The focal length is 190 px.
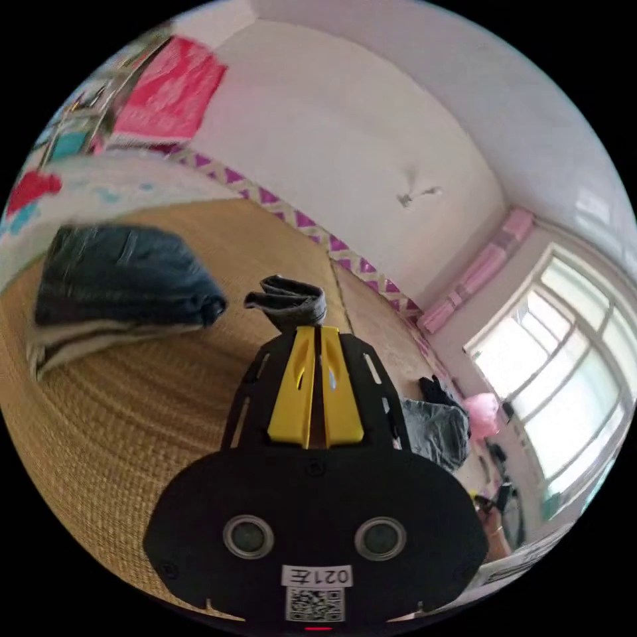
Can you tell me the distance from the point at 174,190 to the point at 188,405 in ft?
3.607

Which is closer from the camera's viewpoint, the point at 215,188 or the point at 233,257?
the point at 233,257

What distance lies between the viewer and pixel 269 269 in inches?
26.35

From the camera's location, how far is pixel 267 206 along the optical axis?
4.568ft

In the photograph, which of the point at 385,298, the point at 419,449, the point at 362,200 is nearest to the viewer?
the point at 419,449

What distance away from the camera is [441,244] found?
1700 millimetres

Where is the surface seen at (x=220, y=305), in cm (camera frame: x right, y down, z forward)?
(-18.4, -3.2, 31.7)

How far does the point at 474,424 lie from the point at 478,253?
200.5 centimetres

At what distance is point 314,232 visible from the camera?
62.05 inches

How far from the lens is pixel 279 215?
1.451 metres

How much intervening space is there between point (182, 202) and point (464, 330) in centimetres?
248.6

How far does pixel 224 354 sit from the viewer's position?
12.34 inches

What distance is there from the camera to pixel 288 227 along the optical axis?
4.623 feet

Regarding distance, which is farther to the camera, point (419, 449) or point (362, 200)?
point (362, 200)

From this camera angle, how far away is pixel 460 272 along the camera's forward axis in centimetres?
188.9

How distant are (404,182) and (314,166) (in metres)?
0.835

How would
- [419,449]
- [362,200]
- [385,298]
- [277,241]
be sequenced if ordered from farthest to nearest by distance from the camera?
[385,298] → [362,200] → [277,241] → [419,449]

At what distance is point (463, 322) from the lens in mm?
1683

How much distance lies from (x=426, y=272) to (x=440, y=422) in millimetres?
1786

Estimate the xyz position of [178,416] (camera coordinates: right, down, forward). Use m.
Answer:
(-0.191, 0.125, 0.190)

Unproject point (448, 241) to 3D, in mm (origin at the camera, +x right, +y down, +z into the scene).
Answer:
(1417, -897, 1677)

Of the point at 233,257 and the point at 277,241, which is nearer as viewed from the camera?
the point at 233,257

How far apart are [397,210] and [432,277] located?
2.938 feet
